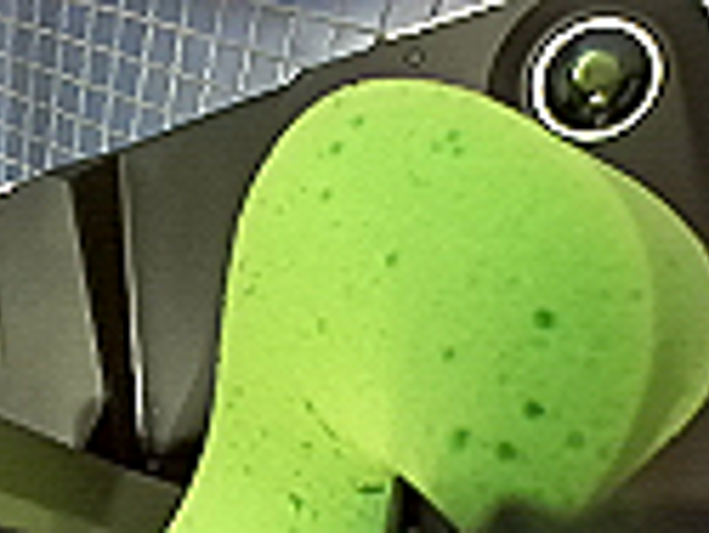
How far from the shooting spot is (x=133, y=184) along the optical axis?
421 millimetres

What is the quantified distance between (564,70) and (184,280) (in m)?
0.301

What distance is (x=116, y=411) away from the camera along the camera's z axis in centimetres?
39.1

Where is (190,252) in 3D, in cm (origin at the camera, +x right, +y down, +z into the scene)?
(-13.0, -1.1, 39.2)

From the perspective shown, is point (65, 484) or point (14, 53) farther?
point (14, 53)

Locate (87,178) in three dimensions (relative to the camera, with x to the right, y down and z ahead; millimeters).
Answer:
(-218, -72, 405)

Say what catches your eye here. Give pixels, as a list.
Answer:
- bright green sponge (462, 297)

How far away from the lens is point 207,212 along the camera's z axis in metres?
0.387

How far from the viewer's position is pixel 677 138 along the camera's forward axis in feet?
0.727

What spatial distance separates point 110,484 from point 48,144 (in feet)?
2.447

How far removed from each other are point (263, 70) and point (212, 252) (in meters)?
0.331

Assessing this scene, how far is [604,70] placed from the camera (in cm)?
21.8

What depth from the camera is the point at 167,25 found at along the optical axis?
65.6 centimetres

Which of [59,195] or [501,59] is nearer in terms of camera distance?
[501,59]

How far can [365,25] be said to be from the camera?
559 millimetres

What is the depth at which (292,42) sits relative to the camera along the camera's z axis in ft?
1.957

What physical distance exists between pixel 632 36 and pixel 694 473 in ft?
0.650

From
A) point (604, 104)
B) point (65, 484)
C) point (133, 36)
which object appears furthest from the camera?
point (133, 36)
